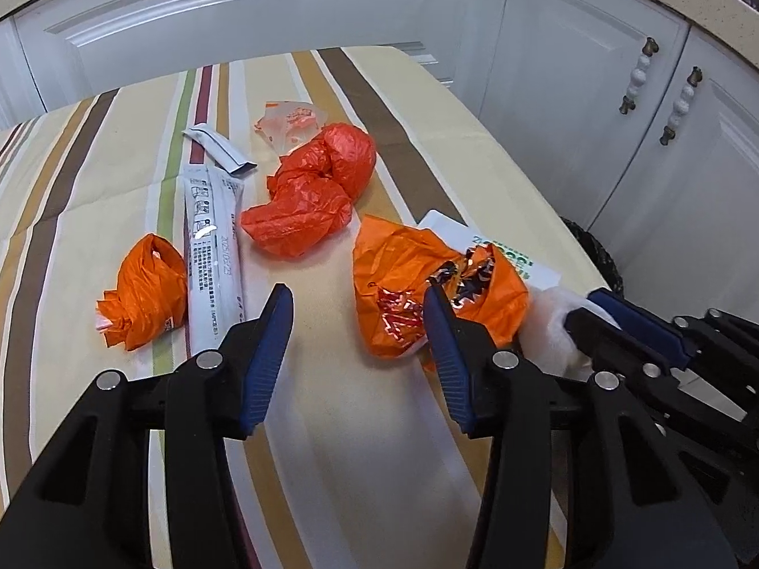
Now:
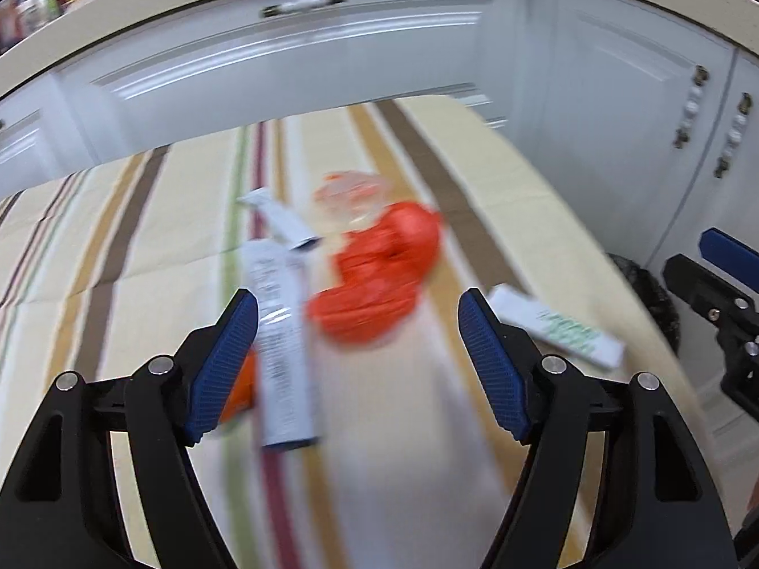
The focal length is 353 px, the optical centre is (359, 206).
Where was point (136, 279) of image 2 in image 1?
[77, 211]
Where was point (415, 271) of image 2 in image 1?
[348, 188]
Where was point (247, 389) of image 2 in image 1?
[176, 302]
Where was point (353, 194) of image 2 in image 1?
[292, 125]
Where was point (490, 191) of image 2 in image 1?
[427, 129]
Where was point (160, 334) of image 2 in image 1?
[97, 259]
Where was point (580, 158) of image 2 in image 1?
[525, 120]
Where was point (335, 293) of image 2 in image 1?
[264, 207]
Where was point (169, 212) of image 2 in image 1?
[112, 148]
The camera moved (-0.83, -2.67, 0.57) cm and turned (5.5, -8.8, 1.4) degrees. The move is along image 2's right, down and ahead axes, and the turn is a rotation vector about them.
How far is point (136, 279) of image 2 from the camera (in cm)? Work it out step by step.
In image 1: (77, 211)
Lens distortion: too large to triangulate
Depth by eye ≈ 23.2 cm
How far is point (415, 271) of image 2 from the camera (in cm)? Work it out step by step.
In image 1: (348, 188)
Lens distortion: small
Corrected for the turn = (348, 188) rotated by (-5.5, 8.8, -1.4) degrees = (402, 222)
Shift in y = 222 − 271 = -49 px
Pixels from centre = 222 − 206 = 16 px
Depth = (focal length × move down − pixels from centre × move ahead) ÷ shift = (353 × (-2.67) − 16 × 0.57) ÷ (-49) = (-942.51 − 9.12) ÷ (-49) = -951.63 ÷ (-49) = 19.4 cm
